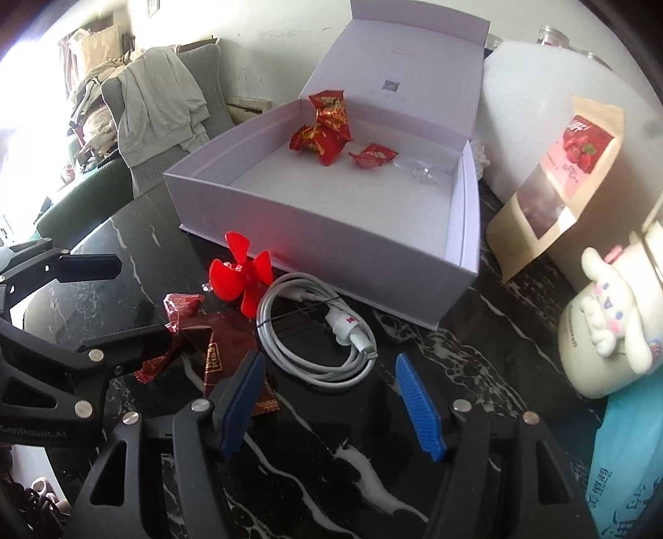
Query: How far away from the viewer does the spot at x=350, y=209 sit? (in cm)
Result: About 21.7cm from the camera.
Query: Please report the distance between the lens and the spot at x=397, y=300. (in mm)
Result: Roughly 151mm from the viewpoint.
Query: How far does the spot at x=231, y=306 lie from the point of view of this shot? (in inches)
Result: The camera is 5.8in from the spot at x=231, y=306.
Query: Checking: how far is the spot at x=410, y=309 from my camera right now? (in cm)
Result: About 15.3cm.
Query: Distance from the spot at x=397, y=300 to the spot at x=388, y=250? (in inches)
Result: Roughly 1.6in.
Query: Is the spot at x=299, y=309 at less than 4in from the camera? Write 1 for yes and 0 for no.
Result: 0
